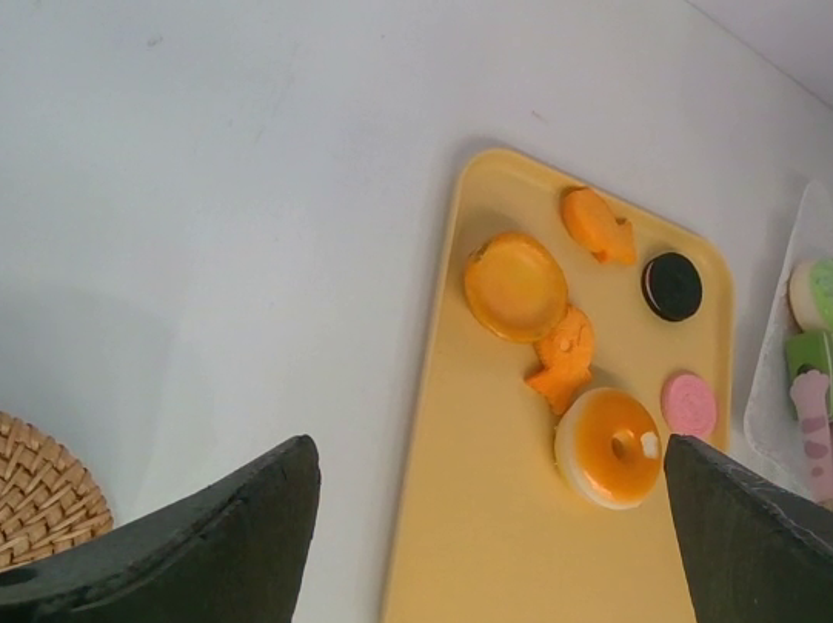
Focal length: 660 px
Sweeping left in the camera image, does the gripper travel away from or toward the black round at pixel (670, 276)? away from
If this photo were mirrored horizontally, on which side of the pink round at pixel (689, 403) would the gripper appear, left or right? right
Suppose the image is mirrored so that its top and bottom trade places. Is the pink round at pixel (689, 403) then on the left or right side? right
